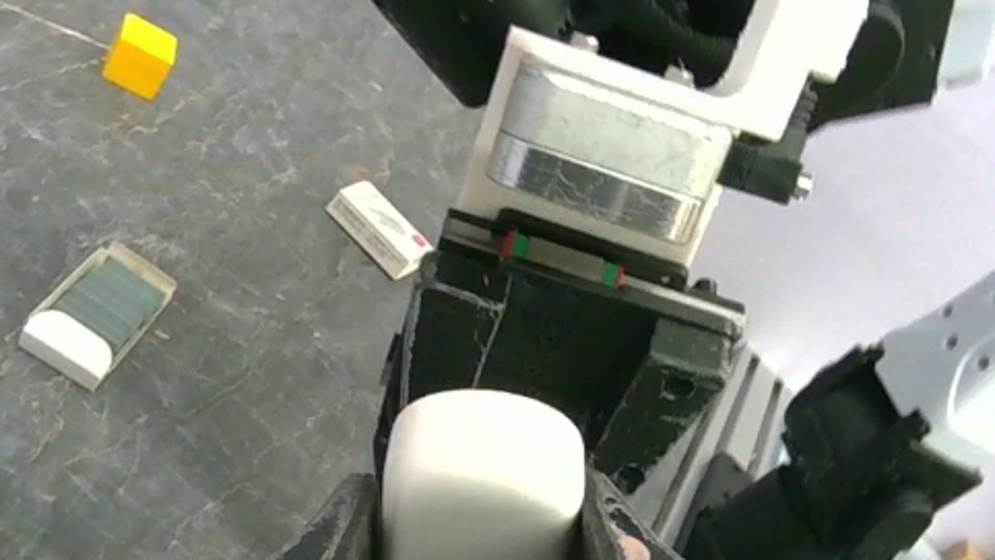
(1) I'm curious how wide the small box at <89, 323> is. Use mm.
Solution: 32 mm.
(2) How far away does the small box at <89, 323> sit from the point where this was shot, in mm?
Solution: 312 mm.
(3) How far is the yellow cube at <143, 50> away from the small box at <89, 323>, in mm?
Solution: 176 mm.
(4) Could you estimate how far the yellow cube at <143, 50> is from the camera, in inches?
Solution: 16.6 in.
